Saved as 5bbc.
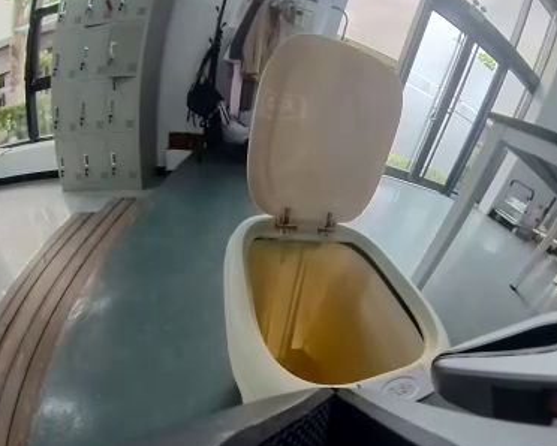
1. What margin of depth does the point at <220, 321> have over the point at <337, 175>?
The point at <220, 321> is farther by 0.299 metres.
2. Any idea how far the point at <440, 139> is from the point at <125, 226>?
Roughly 3.567 metres in a straight line.
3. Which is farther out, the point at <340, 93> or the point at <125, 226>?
Looks like the point at <125, 226>.
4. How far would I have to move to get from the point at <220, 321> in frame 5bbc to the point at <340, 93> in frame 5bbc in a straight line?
My estimate is 0.599 metres.
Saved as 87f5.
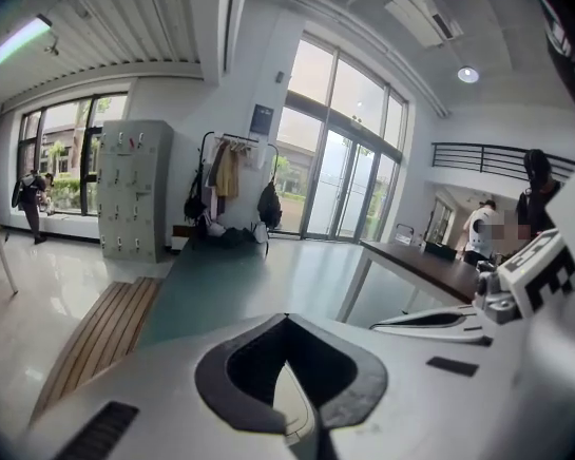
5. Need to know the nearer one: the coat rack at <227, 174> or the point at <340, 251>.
That's the coat rack at <227, 174>.
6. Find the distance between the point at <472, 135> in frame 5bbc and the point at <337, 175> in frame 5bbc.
Approximately 3.752 metres.
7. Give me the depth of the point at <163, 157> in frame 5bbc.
2.297 metres, roughly.
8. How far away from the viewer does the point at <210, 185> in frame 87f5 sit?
The point at <210, 185> in frame 87f5 sits about 1.732 metres away.
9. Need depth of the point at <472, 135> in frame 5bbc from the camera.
2.568 metres, roughly.
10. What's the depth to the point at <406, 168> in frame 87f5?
The depth is 3.389 metres.
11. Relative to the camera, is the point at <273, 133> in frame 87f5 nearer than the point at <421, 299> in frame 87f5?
no
